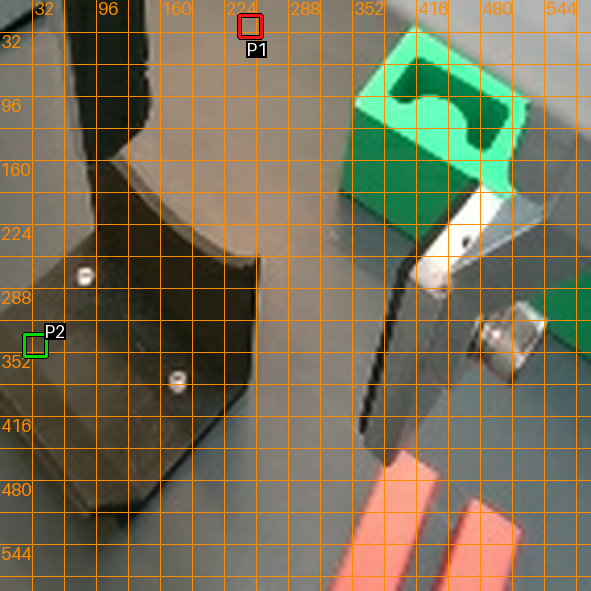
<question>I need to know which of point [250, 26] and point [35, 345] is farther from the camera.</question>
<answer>Point [250, 26]</answer>
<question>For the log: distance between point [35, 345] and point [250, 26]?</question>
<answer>Approximately 26.4 cm</answer>
